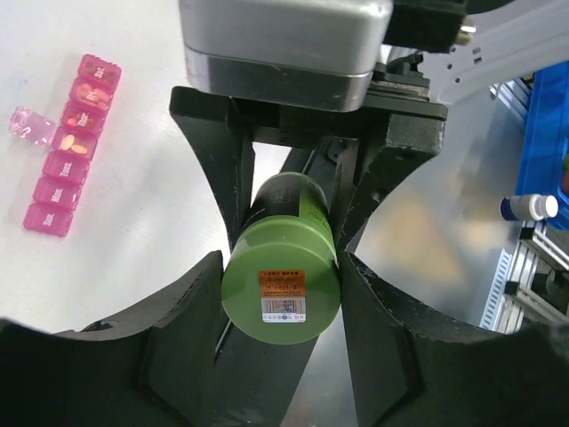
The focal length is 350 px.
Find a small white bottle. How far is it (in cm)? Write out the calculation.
Pixel: (530, 206)
Edge pixels: (529, 195), (529, 220)
Size in pixels = 220 - 195 = 25 px
Actual size ≈ 4.8 cm
Distance from the camera = focal length * actual size / size in pixels = 350 * 4.8 / 25 = 67.2 cm
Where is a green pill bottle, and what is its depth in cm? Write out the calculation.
Pixel: (279, 284)
Edge pixels: (230, 258), (335, 258)
Size in pixels = 335 - 230 = 105 px
Actual size ≈ 4.2 cm
Distance from the camera = focal length * actual size / size in pixels = 350 * 4.2 / 105 = 14.0 cm
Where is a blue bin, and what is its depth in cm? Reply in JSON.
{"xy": [540, 175], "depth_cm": 68.8}
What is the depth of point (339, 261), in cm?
15.0
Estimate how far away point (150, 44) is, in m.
0.425
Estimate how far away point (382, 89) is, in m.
0.124
